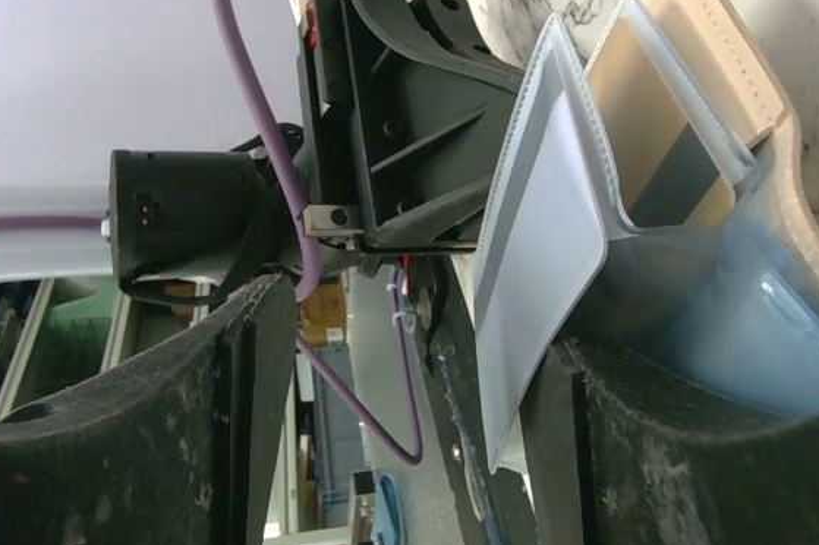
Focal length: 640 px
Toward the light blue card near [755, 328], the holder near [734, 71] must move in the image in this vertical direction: down.
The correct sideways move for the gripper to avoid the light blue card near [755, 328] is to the left.
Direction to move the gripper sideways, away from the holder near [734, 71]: left.
